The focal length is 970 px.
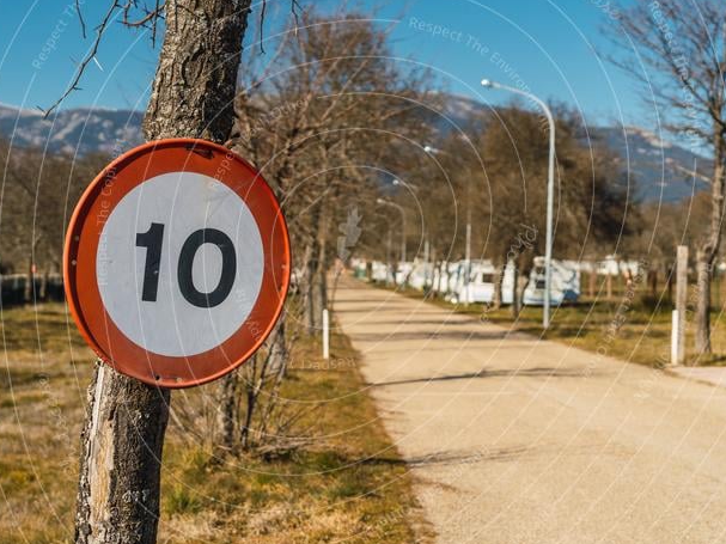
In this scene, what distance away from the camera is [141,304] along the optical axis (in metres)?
2.48

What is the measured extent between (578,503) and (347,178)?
8.81m

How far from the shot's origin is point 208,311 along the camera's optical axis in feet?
8.33

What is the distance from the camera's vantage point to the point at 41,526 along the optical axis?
20.2 feet

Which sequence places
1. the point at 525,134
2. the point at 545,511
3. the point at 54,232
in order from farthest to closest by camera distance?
the point at 54,232
the point at 525,134
the point at 545,511

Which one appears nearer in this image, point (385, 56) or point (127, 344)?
point (127, 344)

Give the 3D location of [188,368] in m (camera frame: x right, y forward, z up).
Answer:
(-0.45, 2.51, -0.25)

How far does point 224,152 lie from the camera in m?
2.52

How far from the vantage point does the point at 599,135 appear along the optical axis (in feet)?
97.6

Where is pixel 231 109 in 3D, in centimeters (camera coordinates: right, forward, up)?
(-40, 291, 49)

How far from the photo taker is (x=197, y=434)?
25.9ft

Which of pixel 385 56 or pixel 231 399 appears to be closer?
pixel 231 399

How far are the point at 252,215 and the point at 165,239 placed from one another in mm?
237

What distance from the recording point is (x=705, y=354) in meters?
18.6

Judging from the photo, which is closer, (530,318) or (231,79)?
(231,79)

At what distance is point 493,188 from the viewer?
1066 inches

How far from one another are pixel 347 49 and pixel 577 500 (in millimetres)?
6963

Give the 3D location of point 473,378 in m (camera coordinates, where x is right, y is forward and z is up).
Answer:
(1.68, 14.86, -1.62)

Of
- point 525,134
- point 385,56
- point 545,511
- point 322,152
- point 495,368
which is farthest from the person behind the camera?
point 525,134

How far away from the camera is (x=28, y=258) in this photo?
43.0m

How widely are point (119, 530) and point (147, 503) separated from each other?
109 mm

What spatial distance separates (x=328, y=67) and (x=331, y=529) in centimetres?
708

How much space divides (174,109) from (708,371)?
48.6ft
